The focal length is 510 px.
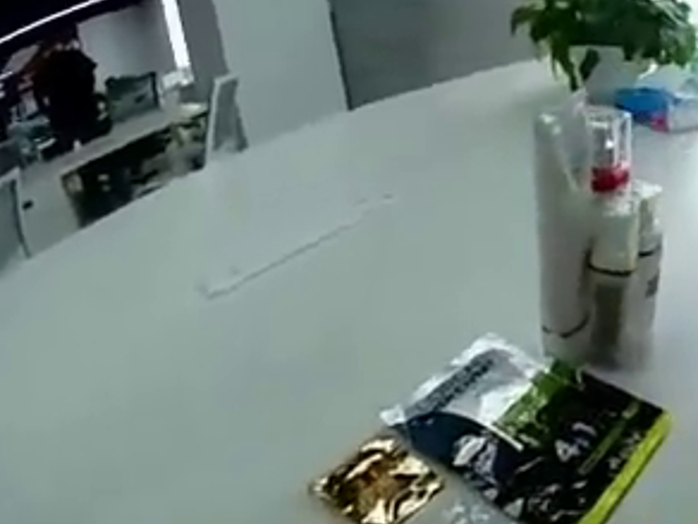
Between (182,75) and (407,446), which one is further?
(182,75)

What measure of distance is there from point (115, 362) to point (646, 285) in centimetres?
49.9

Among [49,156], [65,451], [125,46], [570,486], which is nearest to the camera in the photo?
[570,486]

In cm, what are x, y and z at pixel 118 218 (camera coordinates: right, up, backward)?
(-47.2, 9.4, -95.8)

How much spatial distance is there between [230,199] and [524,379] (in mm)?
637

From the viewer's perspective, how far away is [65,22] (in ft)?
14.03

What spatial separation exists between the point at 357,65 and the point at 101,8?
3.03 meters

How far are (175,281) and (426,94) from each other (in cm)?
88.1

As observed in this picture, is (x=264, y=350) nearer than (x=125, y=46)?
Yes

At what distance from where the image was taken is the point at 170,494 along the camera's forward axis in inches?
12.72

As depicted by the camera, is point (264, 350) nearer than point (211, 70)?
Yes

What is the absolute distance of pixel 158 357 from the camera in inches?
18.85

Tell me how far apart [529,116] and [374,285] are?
0.62 metres

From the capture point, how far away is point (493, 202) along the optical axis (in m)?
0.60

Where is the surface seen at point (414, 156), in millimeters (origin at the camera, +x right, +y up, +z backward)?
(104, 173, -816)

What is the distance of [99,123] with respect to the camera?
2952 millimetres

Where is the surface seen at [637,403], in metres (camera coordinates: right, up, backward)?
(0.184, -0.090, -0.280)

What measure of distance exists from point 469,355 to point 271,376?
0.536 feet

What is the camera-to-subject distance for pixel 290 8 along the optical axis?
2.87m

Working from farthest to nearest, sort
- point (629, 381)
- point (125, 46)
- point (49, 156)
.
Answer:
point (125, 46), point (49, 156), point (629, 381)

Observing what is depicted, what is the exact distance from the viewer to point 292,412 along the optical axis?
368 millimetres

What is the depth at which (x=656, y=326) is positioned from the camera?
0.34 meters

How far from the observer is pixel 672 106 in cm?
70.9
